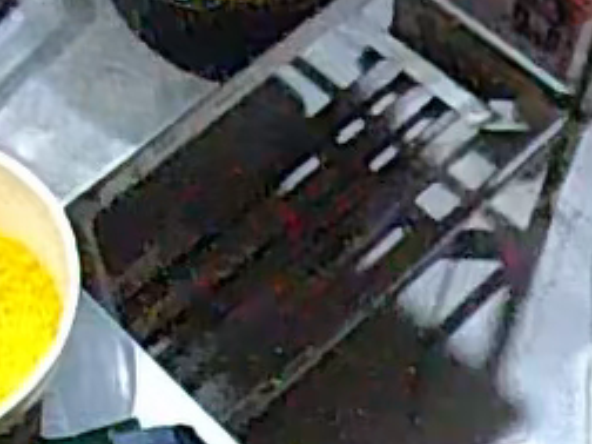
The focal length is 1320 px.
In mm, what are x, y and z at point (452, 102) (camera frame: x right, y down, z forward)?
(174, -133, 1503)

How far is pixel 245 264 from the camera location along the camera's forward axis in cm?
149.4

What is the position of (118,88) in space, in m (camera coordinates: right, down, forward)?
(-0.101, -0.077, 0.755)

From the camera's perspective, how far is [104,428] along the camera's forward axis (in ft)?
2.096

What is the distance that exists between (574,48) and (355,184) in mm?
289

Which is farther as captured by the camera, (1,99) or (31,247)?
(1,99)

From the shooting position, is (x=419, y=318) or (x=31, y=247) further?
(x=419, y=318)

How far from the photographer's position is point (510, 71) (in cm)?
151.4

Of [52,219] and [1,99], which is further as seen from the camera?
[1,99]

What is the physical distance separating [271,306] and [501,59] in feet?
1.245

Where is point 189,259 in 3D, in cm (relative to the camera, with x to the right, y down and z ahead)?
(-11.9, 4.2, 147.2)

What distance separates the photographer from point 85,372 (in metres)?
0.655

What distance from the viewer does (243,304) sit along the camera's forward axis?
149.1 cm

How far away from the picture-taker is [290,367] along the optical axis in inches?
59.18

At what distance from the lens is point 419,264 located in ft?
5.081

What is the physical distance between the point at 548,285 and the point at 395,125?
0.911 ft

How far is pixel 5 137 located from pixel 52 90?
3.8cm

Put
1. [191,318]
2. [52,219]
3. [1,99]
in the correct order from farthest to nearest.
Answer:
[191,318] > [1,99] > [52,219]

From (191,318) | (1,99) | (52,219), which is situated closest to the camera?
(52,219)

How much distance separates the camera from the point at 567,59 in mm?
1531

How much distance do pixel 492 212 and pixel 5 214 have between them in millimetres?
1017

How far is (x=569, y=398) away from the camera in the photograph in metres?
1.572

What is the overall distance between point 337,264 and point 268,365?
0.459 ft
